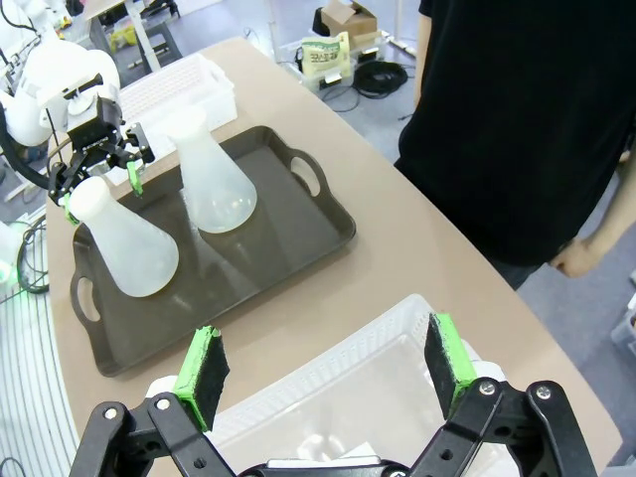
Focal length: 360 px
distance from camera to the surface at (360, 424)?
It's roughly 13.9 inches from the lens.
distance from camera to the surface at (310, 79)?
It's roughly 74.3 inches from the lens.
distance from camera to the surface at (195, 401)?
It's roughly 3.8 inches from the lens.
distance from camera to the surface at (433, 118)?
It's roughly 19.2 inches from the lens.
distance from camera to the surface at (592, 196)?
It's roughly 15.4 inches from the lens.
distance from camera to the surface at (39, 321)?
It's roughly 24.1 inches from the lens.
